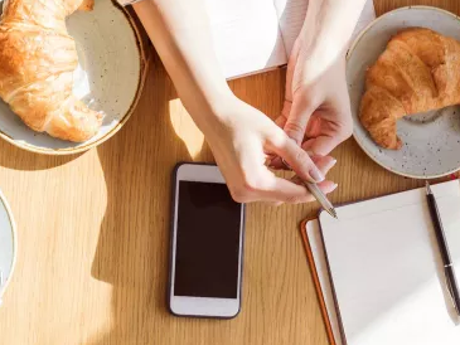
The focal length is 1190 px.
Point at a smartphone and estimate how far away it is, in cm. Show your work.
Pixel: (204, 244)
Edge pixels: (201, 164), (208, 316)
Apparent size = sqrt((208 - 201)^2 + (316 - 164)^2) = 152 px
Real size: about 14.2 cm
Distance = focal length * real size / apparent size = 1190 * 14.2 / 152 = 111.2 cm
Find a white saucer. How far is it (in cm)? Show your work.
Pixel: (427, 129)
Edge pixels: (401, 9), (435, 176)
Apparent size = sqrt((435 - 401)^2 + (176 - 9)^2) = 170 px
Real size: about 16.2 cm
Distance = focal length * real size / apparent size = 1190 * 16.2 / 170 = 113.4 cm
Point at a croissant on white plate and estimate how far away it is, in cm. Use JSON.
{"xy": [42, 58], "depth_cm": 102.9}
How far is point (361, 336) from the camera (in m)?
1.12
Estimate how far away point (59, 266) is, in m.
1.09
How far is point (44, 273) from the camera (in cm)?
109.2
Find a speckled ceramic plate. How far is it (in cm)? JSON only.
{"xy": [91, 78], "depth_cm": 107.9}
